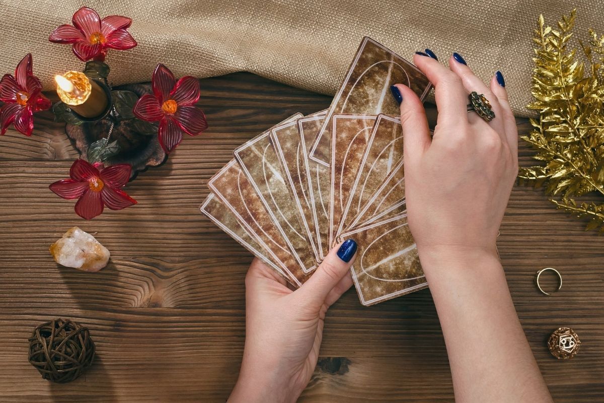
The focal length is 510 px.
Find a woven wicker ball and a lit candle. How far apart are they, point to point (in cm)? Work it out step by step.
Woven wicker ball: pixel (61, 350), depth ≈ 40.4 cm
Lit candle: pixel (81, 94), depth ≈ 34.6 cm
Offset in the image plane ≈ 19.6 cm
Depth offset = 40.4 - 34.6 = 5.8 cm
Total distance = √(offset in the image plane² + depth offset²) = √(19.6² + 5.8²) = 20.4 cm
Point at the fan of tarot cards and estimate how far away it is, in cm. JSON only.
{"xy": [329, 184], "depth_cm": 42.0}
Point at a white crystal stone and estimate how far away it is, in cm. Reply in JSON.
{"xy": [79, 251], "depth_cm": 42.5}
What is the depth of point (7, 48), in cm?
43.2
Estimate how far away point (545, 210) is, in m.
0.459
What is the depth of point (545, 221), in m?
0.460
